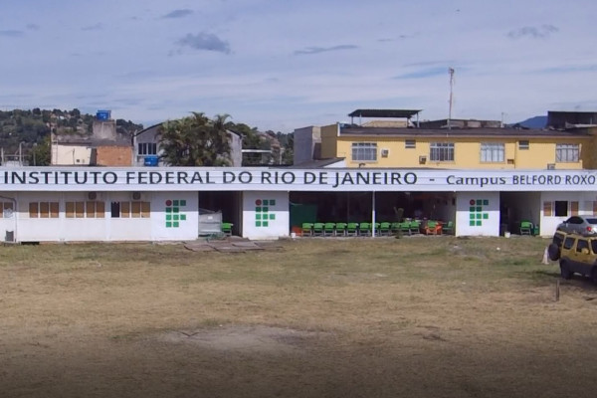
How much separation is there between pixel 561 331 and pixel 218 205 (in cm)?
2859

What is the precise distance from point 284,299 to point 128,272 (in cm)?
819

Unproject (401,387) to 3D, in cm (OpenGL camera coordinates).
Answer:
(154, -281, -1247)

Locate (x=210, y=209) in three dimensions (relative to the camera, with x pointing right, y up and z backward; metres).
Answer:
(-4.56, -0.54, -43.22)

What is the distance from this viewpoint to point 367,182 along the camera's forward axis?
39.6 metres

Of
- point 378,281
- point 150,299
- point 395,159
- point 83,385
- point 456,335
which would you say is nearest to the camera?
point 83,385

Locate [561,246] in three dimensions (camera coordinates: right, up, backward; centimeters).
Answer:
(815, -146, -2588)

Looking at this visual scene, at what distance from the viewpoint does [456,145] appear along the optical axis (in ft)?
168

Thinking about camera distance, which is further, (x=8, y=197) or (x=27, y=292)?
(x=8, y=197)

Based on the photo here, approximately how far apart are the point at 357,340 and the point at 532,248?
71.0 ft

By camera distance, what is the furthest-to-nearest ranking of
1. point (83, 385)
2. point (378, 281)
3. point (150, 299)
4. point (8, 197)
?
point (8, 197) → point (378, 281) → point (150, 299) → point (83, 385)

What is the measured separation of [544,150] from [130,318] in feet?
128

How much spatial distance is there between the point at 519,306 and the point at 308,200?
2305 centimetres

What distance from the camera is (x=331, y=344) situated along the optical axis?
15.8m

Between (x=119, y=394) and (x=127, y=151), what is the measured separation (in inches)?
2121

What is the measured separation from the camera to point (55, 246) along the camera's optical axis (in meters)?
36.1

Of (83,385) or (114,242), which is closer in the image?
(83,385)

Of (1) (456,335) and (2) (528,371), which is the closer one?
(2) (528,371)

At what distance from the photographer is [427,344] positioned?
15.8 m

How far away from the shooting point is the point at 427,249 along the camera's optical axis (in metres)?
35.4

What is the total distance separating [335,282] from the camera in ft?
83.0

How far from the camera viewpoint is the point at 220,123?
192 ft

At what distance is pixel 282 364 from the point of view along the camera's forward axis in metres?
14.0
